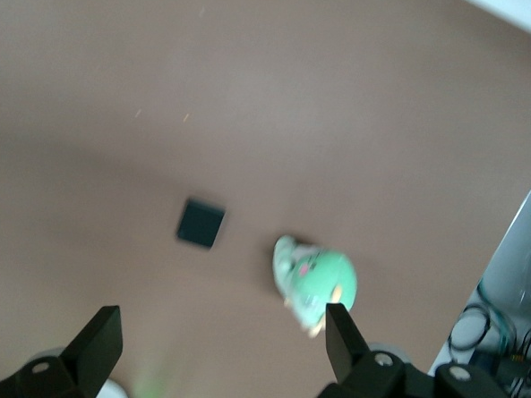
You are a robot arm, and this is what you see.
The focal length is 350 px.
- how far ahead along the gripper direction is the plush
Give it in centimetres.
- 34.9 cm.
- Check: the plush lies to the left of the end effector? Yes or no?
- No.
